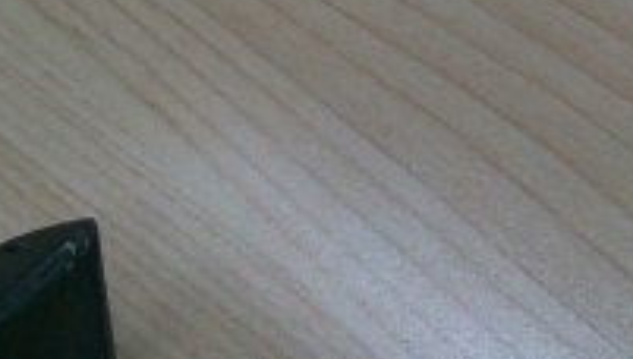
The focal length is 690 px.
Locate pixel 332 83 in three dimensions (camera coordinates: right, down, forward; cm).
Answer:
(0.3, -1.7, 12.0)

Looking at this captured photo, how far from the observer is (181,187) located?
0.370ft

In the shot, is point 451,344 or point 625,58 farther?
point 625,58

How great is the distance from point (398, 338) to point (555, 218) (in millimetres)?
31

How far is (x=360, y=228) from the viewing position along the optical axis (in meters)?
0.107

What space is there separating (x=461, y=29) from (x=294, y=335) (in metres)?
0.062

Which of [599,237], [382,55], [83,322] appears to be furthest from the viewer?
[382,55]

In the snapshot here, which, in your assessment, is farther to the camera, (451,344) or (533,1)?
(533,1)

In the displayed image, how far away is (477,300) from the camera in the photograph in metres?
0.099

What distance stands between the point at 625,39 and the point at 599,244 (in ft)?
0.134

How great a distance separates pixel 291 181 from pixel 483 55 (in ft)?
0.135

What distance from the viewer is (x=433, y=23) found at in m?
0.124

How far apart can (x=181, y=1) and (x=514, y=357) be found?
0.087 metres

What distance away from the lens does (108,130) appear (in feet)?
0.392

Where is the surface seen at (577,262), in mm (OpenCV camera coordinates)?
(40, 13, 101)

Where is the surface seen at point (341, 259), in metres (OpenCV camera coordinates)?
(0.004, 0.012, 0.104)

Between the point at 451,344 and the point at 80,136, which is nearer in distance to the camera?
the point at 451,344

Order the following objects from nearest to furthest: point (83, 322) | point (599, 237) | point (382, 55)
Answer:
point (83, 322) < point (599, 237) < point (382, 55)

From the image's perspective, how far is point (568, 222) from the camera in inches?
4.08

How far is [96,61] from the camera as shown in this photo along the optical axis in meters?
0.127

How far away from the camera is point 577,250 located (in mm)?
101

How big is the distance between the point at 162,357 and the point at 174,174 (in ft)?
0.098

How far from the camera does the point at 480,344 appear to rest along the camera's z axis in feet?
0.316
